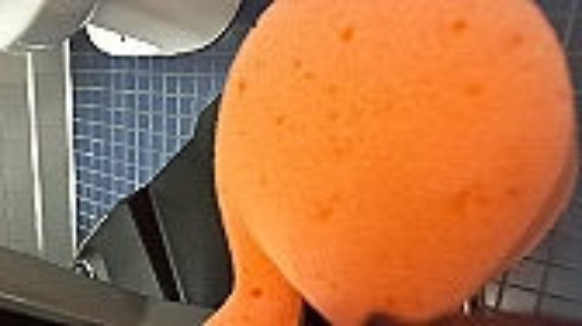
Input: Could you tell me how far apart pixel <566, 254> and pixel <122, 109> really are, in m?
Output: 1.036 m
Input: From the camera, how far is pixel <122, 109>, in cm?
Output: 88.4 cm
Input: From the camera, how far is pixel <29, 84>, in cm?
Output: 89.0 cm
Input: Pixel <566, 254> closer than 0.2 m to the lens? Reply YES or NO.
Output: NO
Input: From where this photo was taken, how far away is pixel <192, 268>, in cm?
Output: 47.3 cm
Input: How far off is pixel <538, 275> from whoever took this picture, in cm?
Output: 46.5 cm
